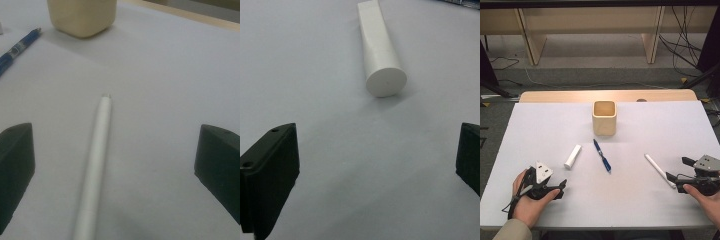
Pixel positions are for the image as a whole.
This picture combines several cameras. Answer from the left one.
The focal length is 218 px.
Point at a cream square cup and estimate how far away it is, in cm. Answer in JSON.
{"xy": [82, 17], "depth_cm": 29.1}
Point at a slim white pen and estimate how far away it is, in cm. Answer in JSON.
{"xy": [95, 160], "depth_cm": 16.9}
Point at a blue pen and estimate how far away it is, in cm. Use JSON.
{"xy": [7, 56], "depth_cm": 27.0}
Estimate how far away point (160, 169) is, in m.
0.17
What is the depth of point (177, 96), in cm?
22.8
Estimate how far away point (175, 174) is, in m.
0.16
